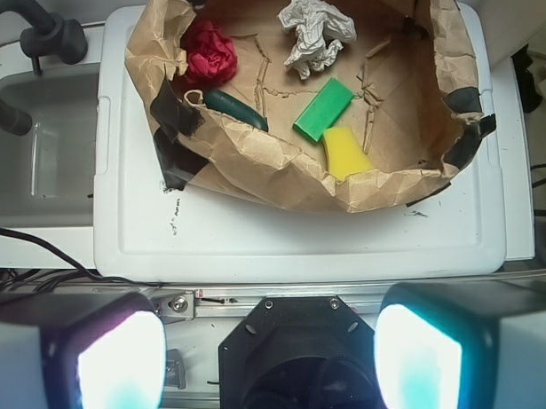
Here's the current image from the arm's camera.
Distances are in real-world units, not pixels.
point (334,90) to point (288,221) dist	5 inches
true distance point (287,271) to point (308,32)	9 inches
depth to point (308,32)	10 inches
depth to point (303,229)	11 inches
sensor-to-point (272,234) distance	11 inches
